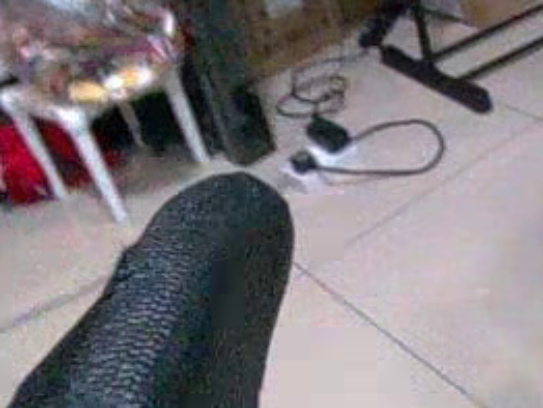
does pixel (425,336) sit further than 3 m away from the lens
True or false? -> False.
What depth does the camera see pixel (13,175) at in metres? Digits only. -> 1.7
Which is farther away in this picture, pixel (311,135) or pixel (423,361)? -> pixel (311,135)
